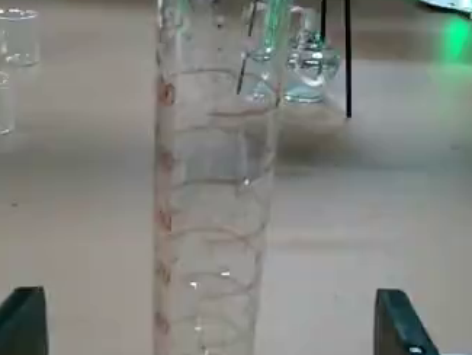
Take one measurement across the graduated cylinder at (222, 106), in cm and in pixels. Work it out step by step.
True span ~ 3.1 cm
Endpoints: (156, 105), (279, 108)
Apparent span = sqrt((279 - 156)**2 + (108 - 105)**2) = 123 px
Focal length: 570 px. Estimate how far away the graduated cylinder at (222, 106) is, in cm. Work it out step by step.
Distance from the camera = focal length * true span / apparent span = 570 * 3.1 / 123 = 14.4 cm
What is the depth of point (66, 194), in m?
0.415
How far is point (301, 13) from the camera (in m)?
0.615
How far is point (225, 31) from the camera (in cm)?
13.3
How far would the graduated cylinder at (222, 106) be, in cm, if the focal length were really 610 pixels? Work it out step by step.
Distance from the camera = focal length * true span / apparent span = 610 * 3.1 / 123 = 15.4 cm
